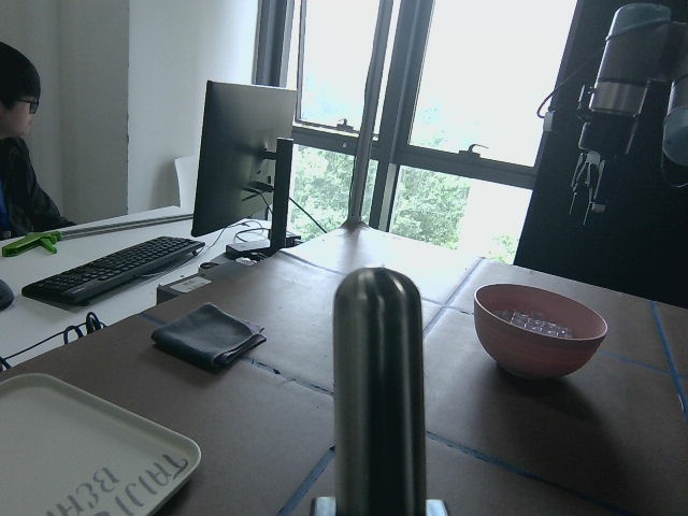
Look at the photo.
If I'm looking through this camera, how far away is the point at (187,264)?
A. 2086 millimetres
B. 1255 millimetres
B. 1255 millimetres

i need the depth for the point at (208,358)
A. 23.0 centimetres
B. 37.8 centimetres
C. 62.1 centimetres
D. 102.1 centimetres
C. 62.1 centimetres

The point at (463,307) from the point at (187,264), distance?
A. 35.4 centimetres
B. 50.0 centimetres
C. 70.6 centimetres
C. 70.6 centimetres

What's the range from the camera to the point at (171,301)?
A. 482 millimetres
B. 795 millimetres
B. 795 millimetres

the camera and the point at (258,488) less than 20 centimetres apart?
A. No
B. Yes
A. No

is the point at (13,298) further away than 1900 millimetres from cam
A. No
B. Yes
A. No

